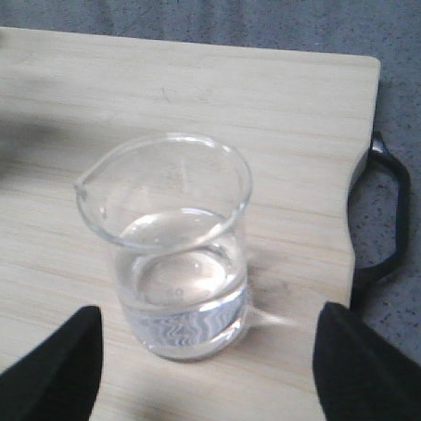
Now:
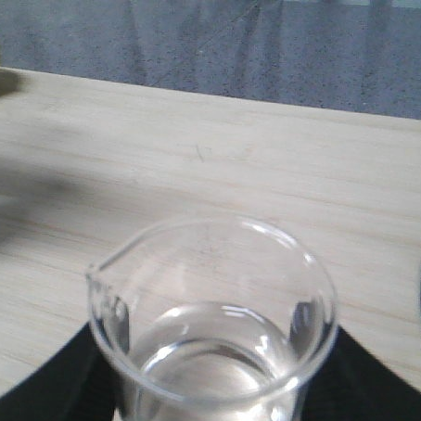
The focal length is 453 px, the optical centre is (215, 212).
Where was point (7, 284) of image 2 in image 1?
[7, 212]
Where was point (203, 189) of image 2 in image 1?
[170, 126]
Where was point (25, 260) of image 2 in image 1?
[20, 192]
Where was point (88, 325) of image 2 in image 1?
on the gripper
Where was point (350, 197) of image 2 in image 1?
[296, 125]
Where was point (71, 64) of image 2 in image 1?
[39, 18]
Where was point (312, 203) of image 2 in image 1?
[264, 133]
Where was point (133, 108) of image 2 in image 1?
[102, 58]
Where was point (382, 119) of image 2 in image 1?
[328, 56]
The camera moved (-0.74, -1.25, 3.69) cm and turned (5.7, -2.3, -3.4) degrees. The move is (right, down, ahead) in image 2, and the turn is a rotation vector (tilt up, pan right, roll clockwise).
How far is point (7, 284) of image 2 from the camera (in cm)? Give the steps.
In image 1: (7, 212)
Lens distortion: small
Corrected for the turn = (7, 212) rotated by (-5.7, 2.3, 3.4) degrees = (27, 245)
Disparity in y = 245 - 284 = -39 px
Pixels from centre = 245 - 212 = 33 px
Depth = (focal length · move down - pixels from centre · move ahead) / disparity = (453 · (-1.25) - 33 · 3.69) / (-39) = (-566.25 - 121.77) / (-39) = -688.02 / (-39) = 17.6 cm
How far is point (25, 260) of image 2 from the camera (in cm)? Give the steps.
In image 1: (20, 192)
Lens distortion: small
Corrected for the turn = (20, 192) rotated by (-5.7, 2.3, 3.4) degrees = (41, 226)
Disparity in y = 226 - 260 = -34 px
Pixels from centre = 226 - 212 = 14 px
Depth = (focal length · move down - pixels from centre · move ahead) / disparity = (453 · (-1.25) - 14 · 3.69) / (-34) = (-566.25 - 51.66) / (-34) = -617.91 / (-34) = 18.2 cm
